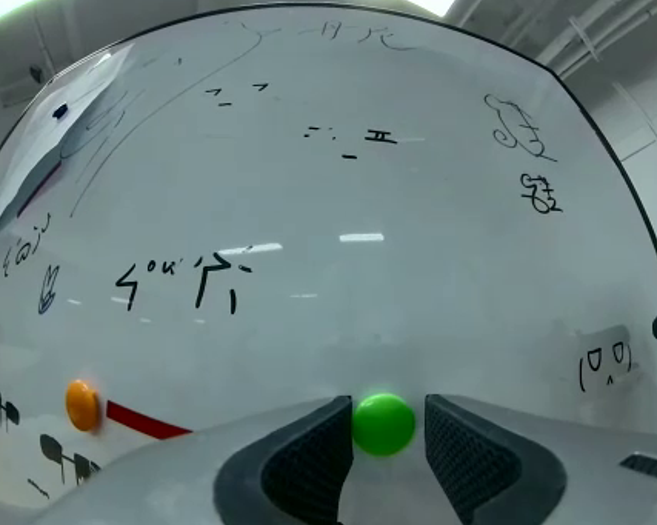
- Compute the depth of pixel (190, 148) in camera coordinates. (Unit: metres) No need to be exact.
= 0.16
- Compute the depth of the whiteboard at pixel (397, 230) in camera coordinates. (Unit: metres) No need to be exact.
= 0.13
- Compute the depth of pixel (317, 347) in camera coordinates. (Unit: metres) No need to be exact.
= 0.11
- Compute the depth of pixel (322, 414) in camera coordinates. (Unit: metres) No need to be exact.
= 0.08
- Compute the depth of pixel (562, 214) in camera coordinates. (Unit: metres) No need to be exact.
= 0.14
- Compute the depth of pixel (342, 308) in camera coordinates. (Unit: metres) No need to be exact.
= 0.12
